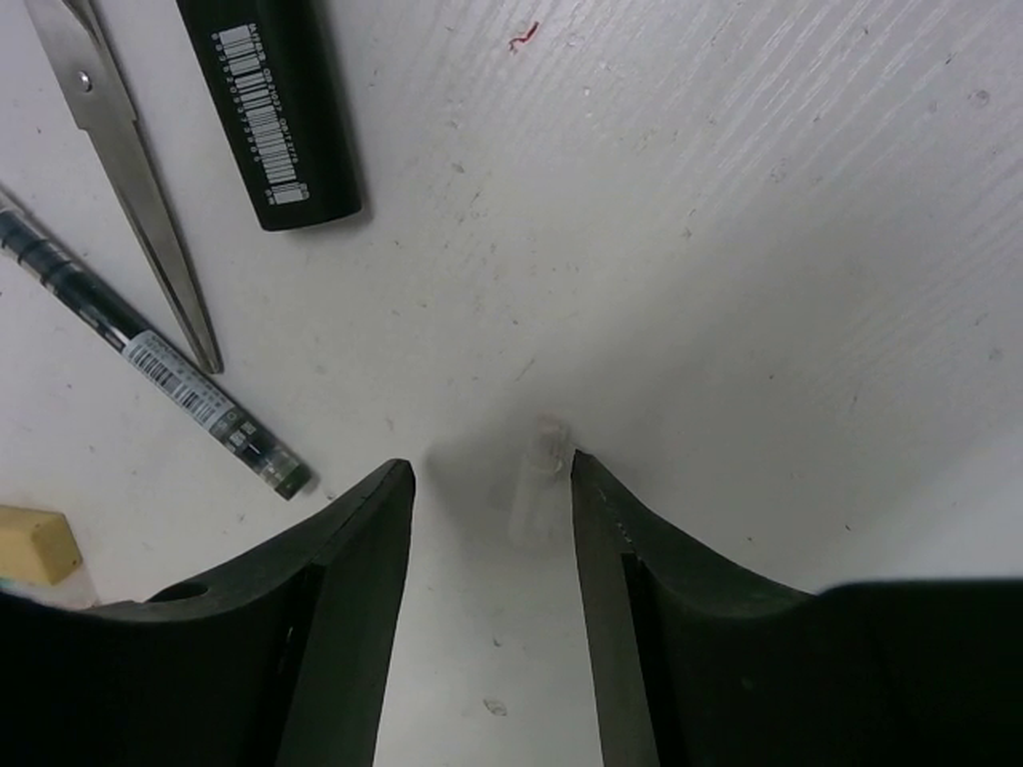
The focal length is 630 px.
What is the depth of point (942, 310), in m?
0.114
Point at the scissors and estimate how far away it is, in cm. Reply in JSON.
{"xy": [69, 27], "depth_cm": 13.4}
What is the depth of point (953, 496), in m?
0.127
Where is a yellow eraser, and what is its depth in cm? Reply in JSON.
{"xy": [40, 552], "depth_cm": 20.3}
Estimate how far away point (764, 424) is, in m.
0.132
